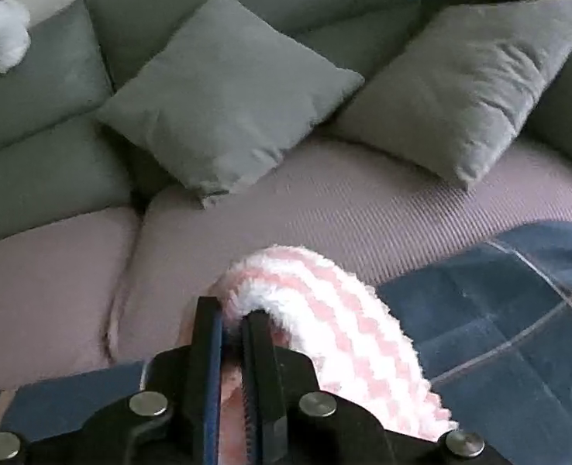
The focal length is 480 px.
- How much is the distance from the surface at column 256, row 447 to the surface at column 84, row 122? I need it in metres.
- About 1.090m.
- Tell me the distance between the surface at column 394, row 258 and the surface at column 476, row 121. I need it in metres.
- About 0.220m.
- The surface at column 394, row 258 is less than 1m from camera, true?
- Yes.
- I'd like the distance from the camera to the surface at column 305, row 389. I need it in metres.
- About 0.093m.
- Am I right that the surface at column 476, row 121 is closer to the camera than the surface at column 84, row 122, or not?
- Yes.
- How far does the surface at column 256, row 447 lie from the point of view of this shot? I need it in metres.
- About 0.078m.
